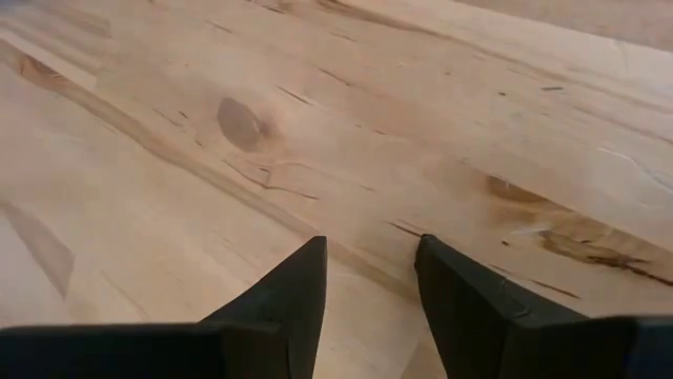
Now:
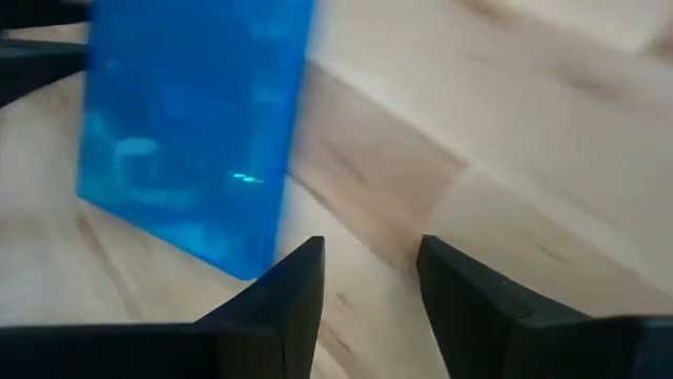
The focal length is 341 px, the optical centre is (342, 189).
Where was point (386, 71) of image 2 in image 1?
out of view
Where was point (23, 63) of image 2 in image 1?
out of view
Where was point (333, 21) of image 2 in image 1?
out of view
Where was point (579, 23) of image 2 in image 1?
out of view
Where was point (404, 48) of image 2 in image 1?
out of view
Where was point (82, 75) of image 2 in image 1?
out of view
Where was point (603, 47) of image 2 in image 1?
out of view
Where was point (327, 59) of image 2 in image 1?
out of view
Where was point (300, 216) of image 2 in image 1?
out of view
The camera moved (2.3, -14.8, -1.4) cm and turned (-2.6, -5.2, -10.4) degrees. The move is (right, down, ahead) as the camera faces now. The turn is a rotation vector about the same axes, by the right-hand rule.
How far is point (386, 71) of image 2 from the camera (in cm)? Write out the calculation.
In image 1: out of view, so can't triangulate
Estimated depth ≈ 12.1 cm
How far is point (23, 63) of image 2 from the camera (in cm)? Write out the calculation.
In image 1: out of view, so can't triangulate
Estimated depth ≈ 20.0 cm
